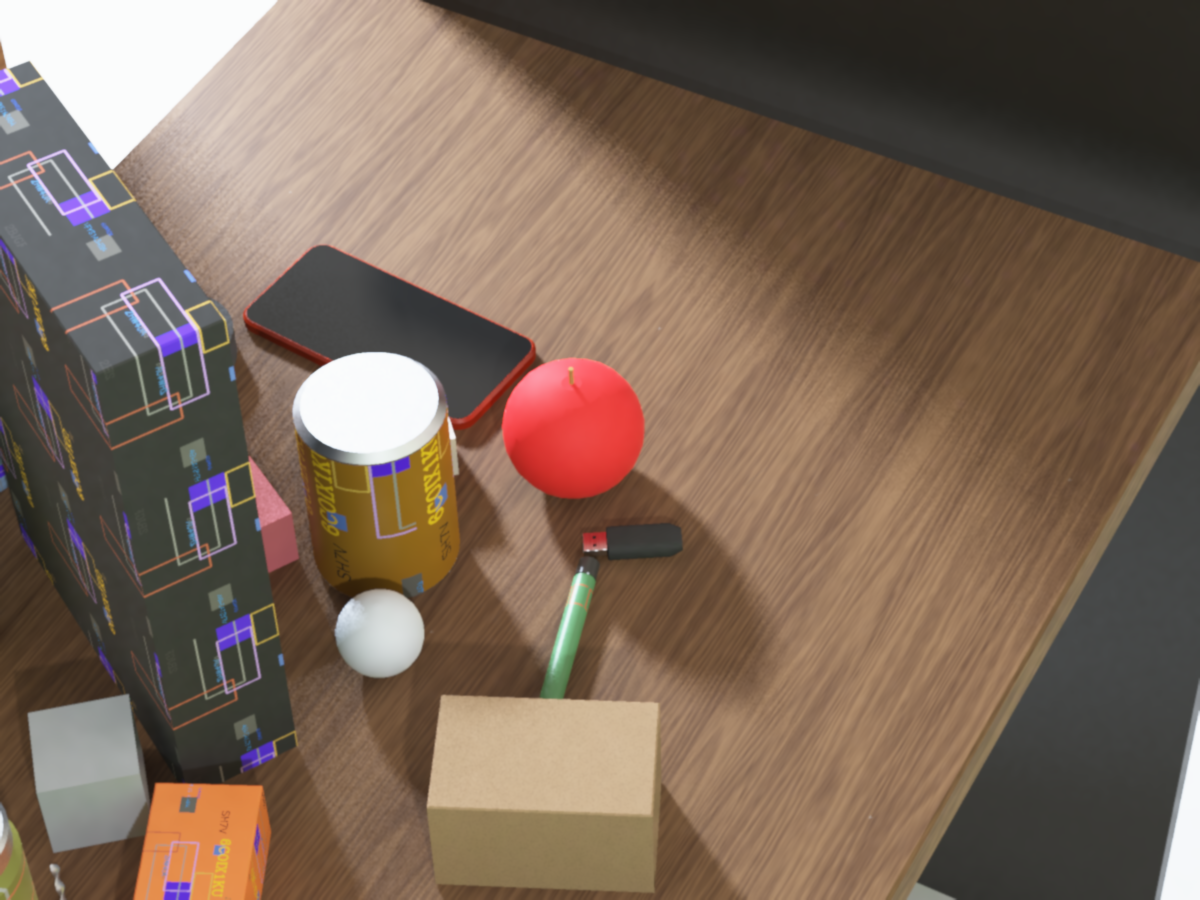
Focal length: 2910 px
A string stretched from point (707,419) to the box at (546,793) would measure 0.30m.
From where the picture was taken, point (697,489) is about 1.50m away.
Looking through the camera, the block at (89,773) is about 1.32m away.
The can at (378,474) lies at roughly 1.38m from the camera.
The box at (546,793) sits 1.29m from the camera.
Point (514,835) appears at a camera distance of 1.30m.
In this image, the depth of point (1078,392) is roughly 1.54m.
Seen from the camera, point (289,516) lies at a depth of 1.45m.
